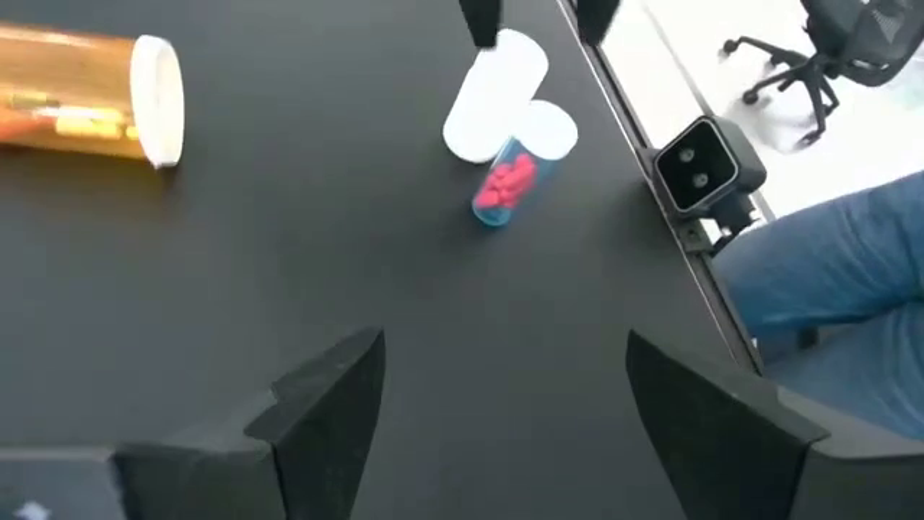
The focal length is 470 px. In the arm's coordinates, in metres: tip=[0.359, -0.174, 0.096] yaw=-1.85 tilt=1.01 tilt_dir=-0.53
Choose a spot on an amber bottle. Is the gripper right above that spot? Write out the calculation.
Amber bottle: pixel (87, 98)
Where the gripper would land: (410, 436)
Error right in the image ≈ -0.137 m
Error up in the image ≈ 0.099 m
Image right, in the arm's axes = (cos(yaw), sin(yaw)) = (cos(-1.85), sin(-1.85)) = (-0.276, -0.961)
Image up, in the arm's axes = (-sin(yaw), cos(yaw)) = (0.961, -0.276)
Move = error right · image right + error up · image up = -0.137 · (-0.276, -0.961) + 0.099 · (0.961, -0.276) = (0.133, 0.104) m
Target = tip + move = (0.359, -0.174) + (0.133, 0.104) = (0.492, -0.070) m
Length of the move = √(0.133² + 0.104²) = 0.169 m
Lined up (within 0.02 m)? 0.169 ≥ 0.02, so no
